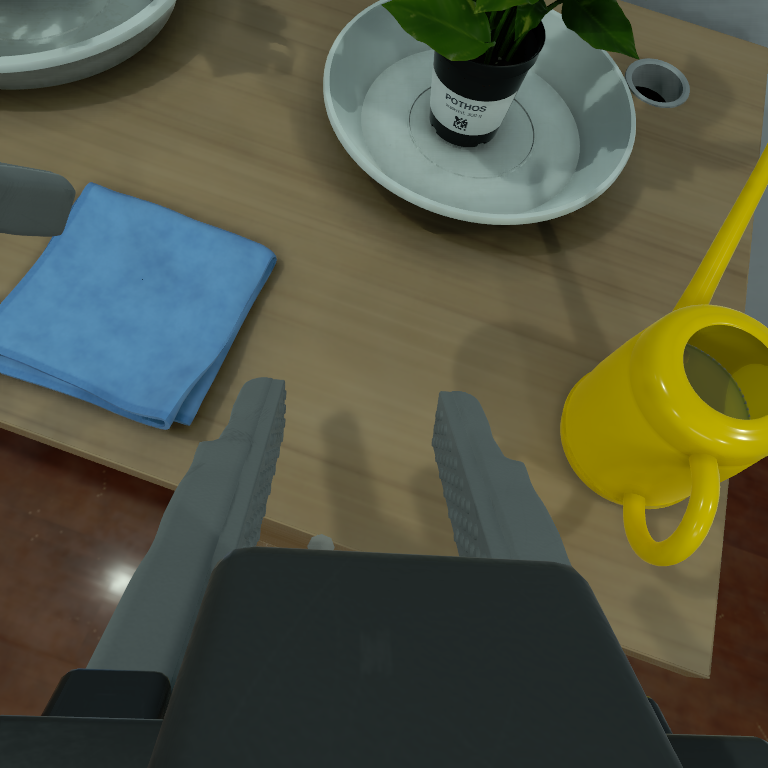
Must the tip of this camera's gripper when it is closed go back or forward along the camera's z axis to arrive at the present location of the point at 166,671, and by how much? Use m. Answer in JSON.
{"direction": "back", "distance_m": 0.095}

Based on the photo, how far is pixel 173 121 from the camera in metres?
0.487

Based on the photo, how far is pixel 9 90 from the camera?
483mm

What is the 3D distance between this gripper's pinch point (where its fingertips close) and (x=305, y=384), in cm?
24.6

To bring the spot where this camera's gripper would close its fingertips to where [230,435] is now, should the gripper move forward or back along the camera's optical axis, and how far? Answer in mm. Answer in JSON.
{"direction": "back", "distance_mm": 38}

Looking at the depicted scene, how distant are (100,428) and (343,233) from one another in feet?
0.731

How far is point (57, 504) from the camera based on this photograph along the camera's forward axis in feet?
3.537

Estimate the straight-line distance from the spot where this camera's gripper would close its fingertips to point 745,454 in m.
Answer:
0.229

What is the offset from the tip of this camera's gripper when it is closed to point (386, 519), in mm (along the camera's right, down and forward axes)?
(8, 78, 211)

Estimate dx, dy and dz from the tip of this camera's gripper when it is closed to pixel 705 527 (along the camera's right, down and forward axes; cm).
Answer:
(16.1, 6.1, 11.9)

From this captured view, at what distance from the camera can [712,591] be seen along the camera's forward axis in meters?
0.383

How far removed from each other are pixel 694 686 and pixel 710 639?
34.16 inches

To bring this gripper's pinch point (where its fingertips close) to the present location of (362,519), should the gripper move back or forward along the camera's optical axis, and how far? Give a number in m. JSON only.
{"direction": "forward", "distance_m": 0.210}

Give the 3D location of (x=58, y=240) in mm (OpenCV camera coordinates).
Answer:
(-228, -101, 420)

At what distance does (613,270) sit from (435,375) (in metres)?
0.175

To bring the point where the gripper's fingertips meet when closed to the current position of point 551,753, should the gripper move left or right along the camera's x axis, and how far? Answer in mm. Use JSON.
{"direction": "right", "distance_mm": 16}

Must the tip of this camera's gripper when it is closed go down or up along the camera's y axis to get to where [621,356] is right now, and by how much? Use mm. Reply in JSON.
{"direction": "up", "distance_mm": 24}

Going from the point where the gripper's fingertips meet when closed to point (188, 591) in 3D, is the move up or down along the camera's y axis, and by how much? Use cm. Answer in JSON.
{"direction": "down", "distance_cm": 2.2}

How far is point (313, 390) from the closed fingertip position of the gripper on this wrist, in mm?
244

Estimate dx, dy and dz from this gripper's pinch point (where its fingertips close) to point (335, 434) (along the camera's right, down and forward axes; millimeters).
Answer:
(-26, 26, 230)
